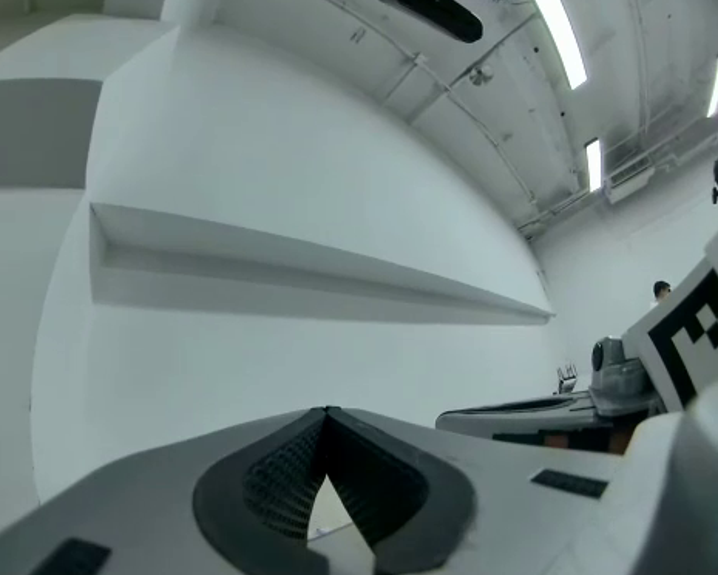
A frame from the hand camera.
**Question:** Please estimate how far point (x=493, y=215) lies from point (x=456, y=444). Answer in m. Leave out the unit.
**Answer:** 2.784

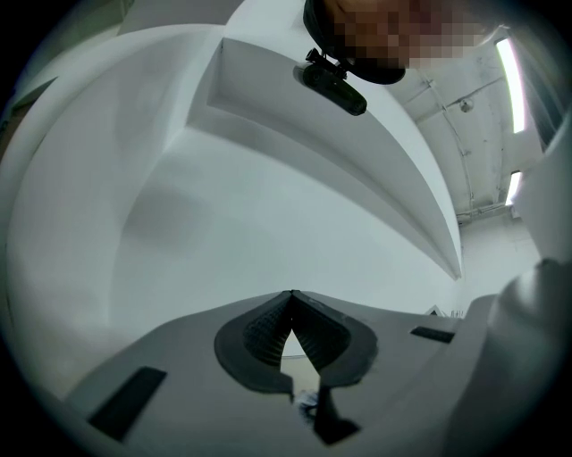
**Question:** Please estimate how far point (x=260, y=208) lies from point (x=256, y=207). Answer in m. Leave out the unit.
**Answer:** 0.007

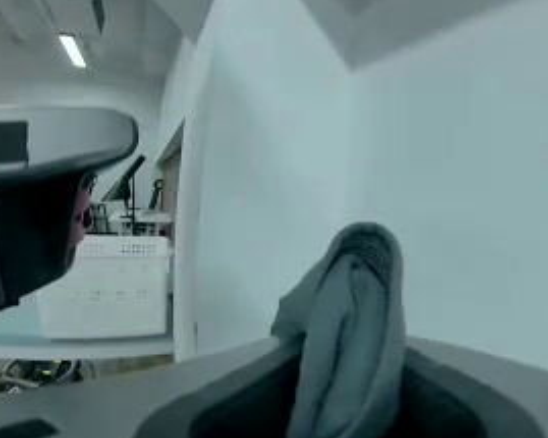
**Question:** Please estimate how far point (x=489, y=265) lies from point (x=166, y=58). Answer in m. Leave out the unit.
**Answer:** 4.901

